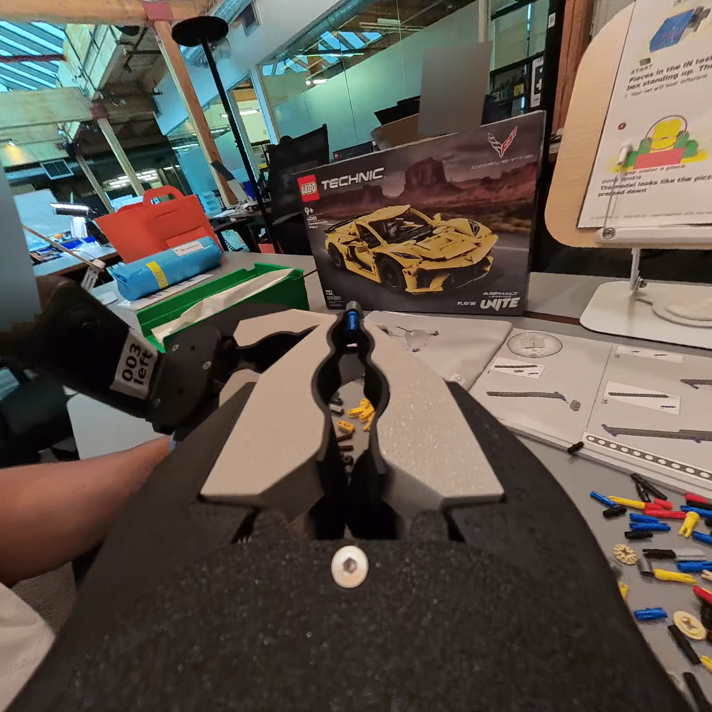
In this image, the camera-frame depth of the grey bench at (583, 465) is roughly 0.273 m.
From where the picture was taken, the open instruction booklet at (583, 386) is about 0.339 m away.
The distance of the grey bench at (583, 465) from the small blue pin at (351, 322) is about 0.270 m.
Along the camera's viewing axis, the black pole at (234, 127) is 2.510 m out.
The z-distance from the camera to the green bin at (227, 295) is 0.528 m.
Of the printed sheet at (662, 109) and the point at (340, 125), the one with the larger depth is the point at (340, 125).
